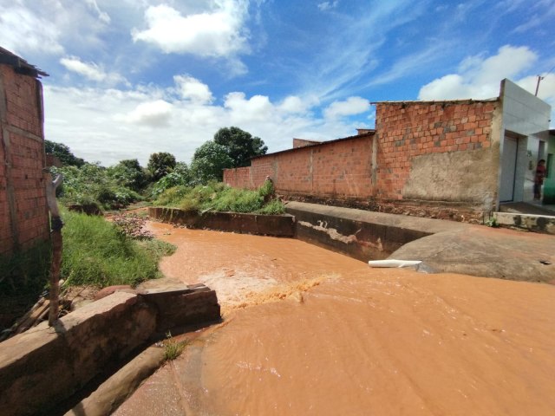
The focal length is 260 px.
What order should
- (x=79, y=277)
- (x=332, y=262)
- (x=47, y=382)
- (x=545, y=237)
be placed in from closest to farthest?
(x=47, y=382) → (x=79, y=277) → (x=545, y=237) → (x=332, y=262)

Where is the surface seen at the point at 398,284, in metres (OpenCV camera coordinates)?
(1.60, 1.01, 3.42)

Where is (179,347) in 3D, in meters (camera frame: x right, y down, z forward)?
(-0.94, 1.36, 2.51)

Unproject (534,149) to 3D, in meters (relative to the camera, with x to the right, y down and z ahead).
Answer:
(6.72, -1.53, 6.77)

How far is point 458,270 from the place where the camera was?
3658 mm

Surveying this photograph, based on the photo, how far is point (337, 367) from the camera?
2100 mm

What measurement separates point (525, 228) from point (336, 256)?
3.86 metres

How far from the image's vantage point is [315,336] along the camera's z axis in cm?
253

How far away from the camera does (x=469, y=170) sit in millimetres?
5410

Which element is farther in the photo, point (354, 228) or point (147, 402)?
point (354, 228)

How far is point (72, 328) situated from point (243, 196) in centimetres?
924

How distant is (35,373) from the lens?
183 centimetres

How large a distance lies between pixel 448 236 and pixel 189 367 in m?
4.51

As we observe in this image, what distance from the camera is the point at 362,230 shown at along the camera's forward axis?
21.3ft

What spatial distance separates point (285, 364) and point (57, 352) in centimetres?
177

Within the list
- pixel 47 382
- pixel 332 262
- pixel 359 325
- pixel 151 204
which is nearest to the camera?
pixel 47 382

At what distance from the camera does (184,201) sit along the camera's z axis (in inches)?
455

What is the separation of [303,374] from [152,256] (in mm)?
5112

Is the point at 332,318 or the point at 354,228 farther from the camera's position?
the point at 354,228

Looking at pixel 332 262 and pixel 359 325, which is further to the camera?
pixel 332 262

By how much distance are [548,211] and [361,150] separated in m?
4.75

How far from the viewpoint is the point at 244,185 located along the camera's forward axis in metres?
15.2

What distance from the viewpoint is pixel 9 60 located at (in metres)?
3.47
